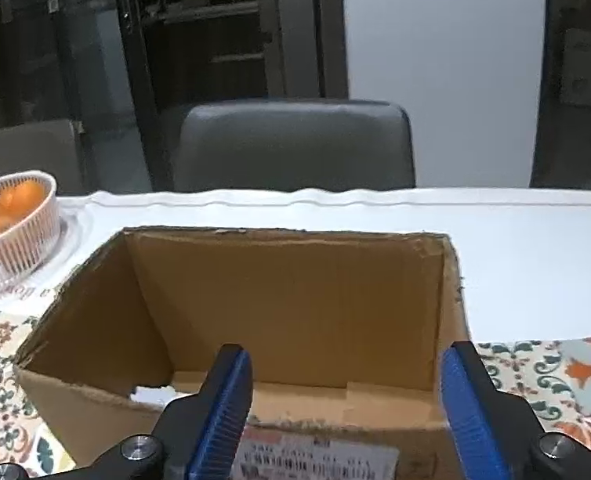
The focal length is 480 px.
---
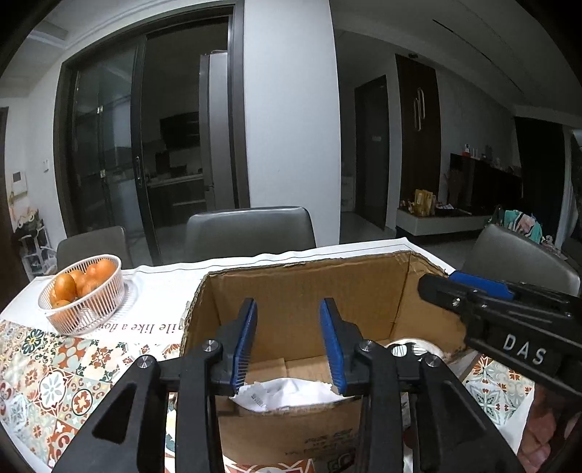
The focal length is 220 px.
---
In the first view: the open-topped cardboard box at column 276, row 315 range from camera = 34.2 centimeters
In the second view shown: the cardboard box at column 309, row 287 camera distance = 22.8 centimeters
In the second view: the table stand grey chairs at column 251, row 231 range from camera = 61.0 centimeters
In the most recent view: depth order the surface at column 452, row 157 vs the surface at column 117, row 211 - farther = the surface at column 452, row 157
